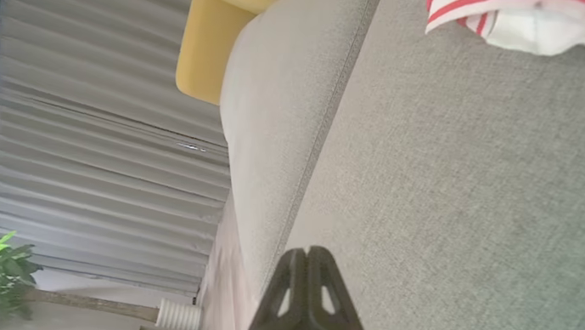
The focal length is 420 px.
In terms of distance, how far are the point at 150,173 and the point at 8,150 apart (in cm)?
109.7

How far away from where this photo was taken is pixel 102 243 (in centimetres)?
375.3

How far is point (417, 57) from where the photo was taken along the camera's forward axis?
0.859ft

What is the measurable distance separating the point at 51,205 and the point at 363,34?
3743 mm

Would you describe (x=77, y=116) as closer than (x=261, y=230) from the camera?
No

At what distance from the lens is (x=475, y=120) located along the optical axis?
0.188m

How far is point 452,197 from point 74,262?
4209 mm

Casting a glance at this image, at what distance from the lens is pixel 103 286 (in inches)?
148.82

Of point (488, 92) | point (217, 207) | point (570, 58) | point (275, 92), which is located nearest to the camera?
point (570, 58)

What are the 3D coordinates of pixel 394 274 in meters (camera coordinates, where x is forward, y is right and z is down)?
(0.206, 0.052, 0.055)

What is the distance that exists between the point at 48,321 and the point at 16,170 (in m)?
1.261

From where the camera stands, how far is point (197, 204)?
382.3 centimetres

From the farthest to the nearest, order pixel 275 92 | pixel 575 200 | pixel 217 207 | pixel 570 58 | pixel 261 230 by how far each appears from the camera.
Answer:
pixel 217 207
pixel 275 92
pixel 261 230
pixel 570 58
pixel 575 200

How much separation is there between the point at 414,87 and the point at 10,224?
4.177m

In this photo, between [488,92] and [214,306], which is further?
[214,306]

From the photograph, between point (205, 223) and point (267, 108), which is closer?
point (267, 108)

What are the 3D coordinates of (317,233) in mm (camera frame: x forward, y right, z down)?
(325, 20, 54)

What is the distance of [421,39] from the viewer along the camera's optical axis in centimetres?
26.3

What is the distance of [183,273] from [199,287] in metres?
0.205

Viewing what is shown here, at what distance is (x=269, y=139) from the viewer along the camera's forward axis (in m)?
0.713

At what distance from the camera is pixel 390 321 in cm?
19.6

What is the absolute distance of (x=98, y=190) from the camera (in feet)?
11.886

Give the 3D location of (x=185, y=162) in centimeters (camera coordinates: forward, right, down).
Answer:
(370.3, -92.8, -1.1)
